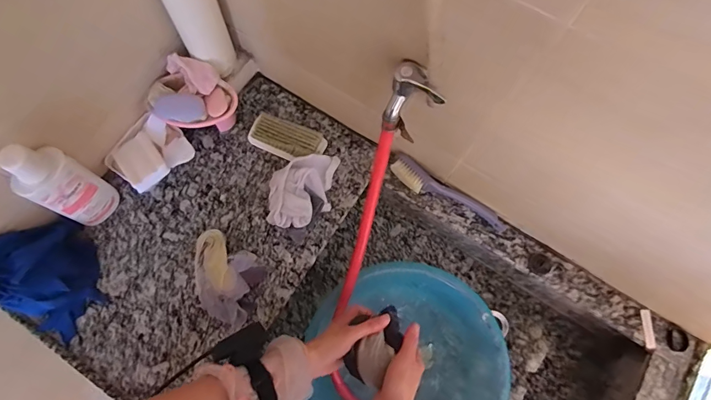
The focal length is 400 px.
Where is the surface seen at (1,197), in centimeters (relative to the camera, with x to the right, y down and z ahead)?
(-48.7, -0.3, 52.6)

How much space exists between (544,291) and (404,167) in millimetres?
394

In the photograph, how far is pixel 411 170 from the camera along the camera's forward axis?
720 millimetres

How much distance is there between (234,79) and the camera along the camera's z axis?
0.739 metres

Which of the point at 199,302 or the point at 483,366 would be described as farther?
the point at 483,366

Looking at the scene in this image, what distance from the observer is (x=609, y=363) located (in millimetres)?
800

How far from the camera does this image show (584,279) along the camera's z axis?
0.711 metres

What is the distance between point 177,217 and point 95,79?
248 mm

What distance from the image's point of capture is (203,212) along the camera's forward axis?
27.49 inches

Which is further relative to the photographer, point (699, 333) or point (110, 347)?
point (699, 333)

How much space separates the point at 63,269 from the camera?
594mm

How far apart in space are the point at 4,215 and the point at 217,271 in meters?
0.307

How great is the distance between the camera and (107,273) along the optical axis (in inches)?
25.60

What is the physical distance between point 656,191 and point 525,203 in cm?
19.2

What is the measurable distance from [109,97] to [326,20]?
381mm

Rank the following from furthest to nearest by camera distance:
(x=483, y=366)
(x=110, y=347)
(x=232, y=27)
(x=483, y=366)
(x=232, y=27)
(x=110, y=347)

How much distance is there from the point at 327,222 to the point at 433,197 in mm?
198

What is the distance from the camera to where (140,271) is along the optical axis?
65.8 centimetres

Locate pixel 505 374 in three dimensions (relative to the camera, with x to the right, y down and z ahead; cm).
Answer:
(26.2, 30.9, 71.8)

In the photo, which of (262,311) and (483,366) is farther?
(483,366)

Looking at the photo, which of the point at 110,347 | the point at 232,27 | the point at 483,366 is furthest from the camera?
the point at 483,366

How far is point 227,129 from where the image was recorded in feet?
2.449

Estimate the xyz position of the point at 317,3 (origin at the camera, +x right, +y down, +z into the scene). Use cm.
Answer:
(-6.7, -33.4, 69.5)
